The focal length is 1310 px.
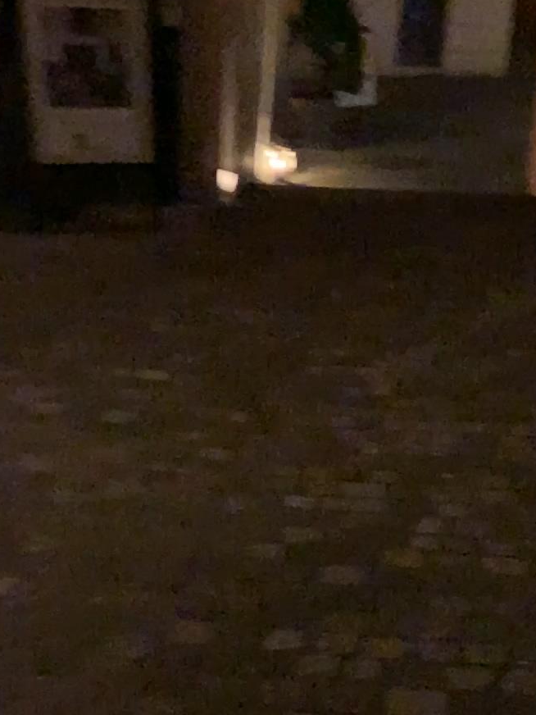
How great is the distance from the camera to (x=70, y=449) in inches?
137

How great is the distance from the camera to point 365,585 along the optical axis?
2850mm

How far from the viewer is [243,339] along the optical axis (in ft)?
14.4

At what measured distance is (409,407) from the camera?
3971 mm

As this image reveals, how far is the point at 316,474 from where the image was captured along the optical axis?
3485mm

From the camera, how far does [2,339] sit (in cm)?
424

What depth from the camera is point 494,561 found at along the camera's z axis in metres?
2.97

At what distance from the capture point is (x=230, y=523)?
3156 millimetres

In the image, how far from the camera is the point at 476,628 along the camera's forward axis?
2.65 m
